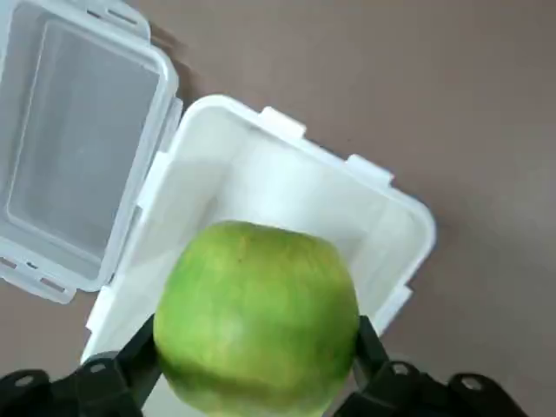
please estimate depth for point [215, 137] around 21.8 cm
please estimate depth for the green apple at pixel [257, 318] around 10.7 cm
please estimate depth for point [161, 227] around 22.1 cm
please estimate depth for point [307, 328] around 11.0 cm
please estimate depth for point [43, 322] around 35.4 cm
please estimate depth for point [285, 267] around 11.6 cm
